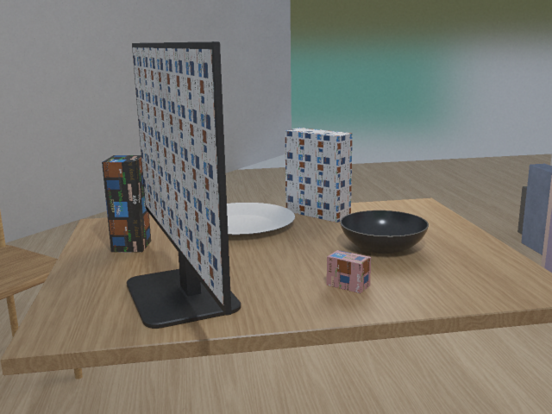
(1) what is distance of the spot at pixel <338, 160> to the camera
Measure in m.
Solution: 1.43m
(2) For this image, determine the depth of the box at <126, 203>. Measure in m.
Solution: 1.26m
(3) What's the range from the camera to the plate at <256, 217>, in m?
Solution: 1.51m
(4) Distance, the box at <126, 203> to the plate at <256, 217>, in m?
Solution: 0.37m
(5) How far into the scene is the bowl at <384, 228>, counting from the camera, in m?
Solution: 1.36m
